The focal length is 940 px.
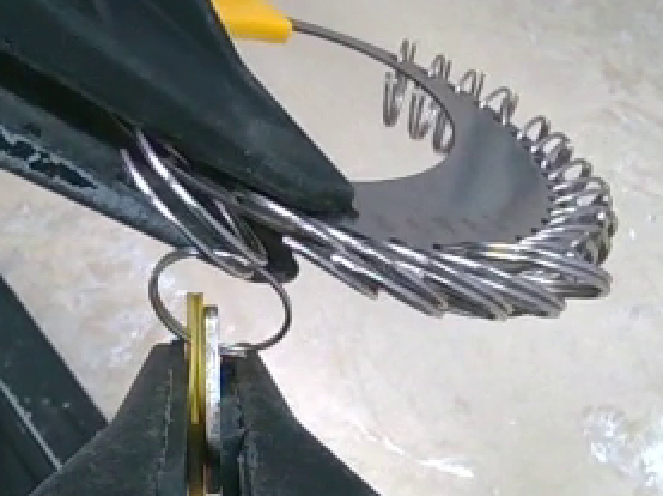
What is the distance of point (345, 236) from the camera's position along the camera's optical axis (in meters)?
0.119

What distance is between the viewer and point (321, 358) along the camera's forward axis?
1.620 feet

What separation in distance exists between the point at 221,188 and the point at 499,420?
37.1cm

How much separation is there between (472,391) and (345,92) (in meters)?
0.195

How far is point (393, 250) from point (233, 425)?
0.095ft

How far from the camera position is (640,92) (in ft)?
1.758

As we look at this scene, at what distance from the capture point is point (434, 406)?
476mm

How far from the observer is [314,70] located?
0.574 m

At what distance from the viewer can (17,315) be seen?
0.528 meters

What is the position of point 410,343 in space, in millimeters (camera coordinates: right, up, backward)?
(39, -49, -491)

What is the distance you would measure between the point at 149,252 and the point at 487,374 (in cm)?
19.9

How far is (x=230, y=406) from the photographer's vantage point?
0.113 m

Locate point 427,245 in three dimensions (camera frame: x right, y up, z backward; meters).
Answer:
(0.011, 0.000, -0.119)

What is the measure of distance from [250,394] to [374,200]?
0.033m

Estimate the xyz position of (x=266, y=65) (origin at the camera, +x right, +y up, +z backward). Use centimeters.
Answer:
(-4.1, 11.2, -58.0)

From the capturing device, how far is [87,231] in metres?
0.547

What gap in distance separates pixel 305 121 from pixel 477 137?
1.265 feet

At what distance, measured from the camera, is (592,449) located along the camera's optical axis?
1.501ft
